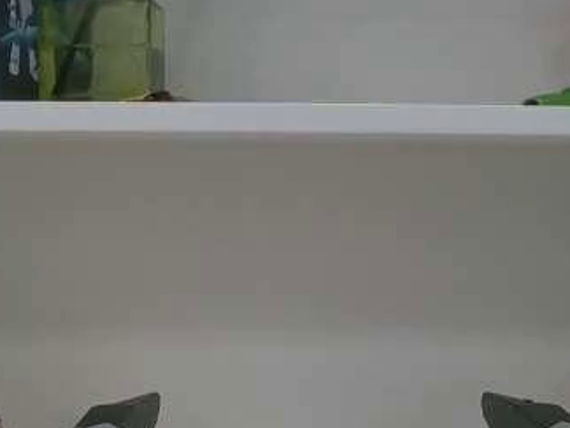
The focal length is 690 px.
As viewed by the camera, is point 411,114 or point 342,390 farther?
point 342,390

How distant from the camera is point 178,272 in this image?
676mm

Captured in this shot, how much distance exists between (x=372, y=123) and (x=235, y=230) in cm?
27.3

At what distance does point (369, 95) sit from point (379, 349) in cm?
24.9

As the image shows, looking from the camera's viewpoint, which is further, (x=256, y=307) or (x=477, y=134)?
(x=256, y=307)

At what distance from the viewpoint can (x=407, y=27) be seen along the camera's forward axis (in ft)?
2.173

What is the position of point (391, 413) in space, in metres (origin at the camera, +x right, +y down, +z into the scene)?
(0.108, 0.201, 0.688)

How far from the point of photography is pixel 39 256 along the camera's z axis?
673 mm

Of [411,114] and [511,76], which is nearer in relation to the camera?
[411,114]

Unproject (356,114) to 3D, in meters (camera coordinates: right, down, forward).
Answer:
(0.044, -0.061, 0.430)

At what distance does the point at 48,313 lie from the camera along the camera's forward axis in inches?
26.65

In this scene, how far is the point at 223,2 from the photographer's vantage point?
2.157ft

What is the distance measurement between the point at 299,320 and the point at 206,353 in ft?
0.322

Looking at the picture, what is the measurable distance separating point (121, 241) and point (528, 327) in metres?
0.412

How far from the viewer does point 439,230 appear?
67.6 centimetres

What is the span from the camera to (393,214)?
2.213 ft

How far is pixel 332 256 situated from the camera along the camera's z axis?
67.7cm

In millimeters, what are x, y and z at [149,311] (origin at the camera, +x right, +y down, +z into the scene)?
(-133, 96, 678)

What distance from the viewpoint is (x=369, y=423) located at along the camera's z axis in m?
0.688

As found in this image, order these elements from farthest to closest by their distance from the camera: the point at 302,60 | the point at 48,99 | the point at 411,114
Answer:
the point at 302,60
the point at 48,99
the point at 411,114

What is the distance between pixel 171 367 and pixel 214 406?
0.059m

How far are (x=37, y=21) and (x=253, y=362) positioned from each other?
1.199 ft

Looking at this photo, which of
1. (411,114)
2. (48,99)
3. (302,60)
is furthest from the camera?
(302,60)
